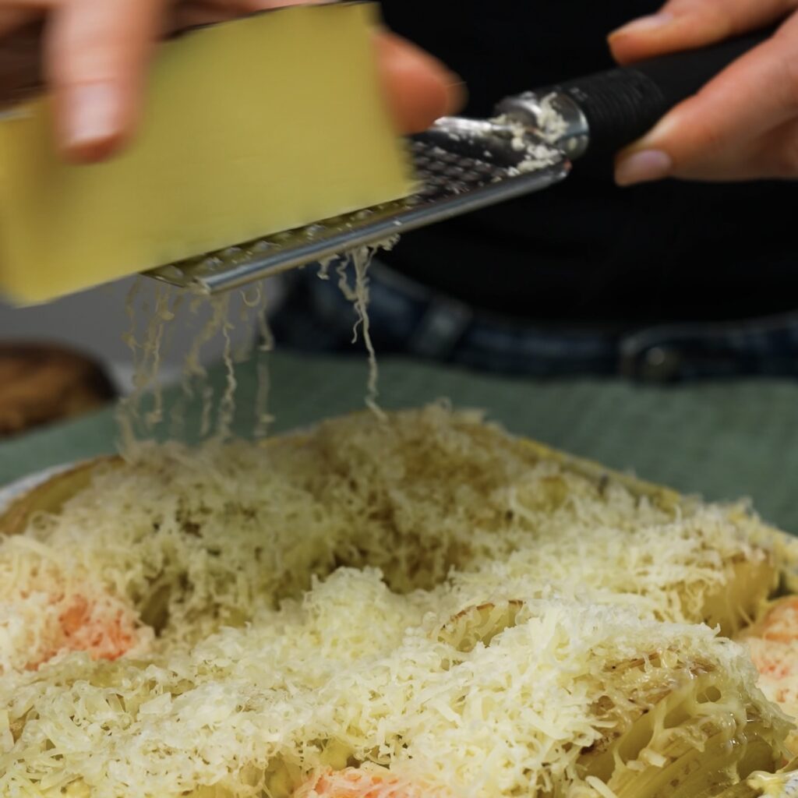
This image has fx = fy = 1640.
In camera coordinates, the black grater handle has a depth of 0.41 metres.
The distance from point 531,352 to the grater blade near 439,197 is 0.33 metres.
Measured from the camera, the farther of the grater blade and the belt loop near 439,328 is the belt loop.
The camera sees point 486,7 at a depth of 0.60 metres.
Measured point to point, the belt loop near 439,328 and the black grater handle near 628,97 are 0.28 metres apart.
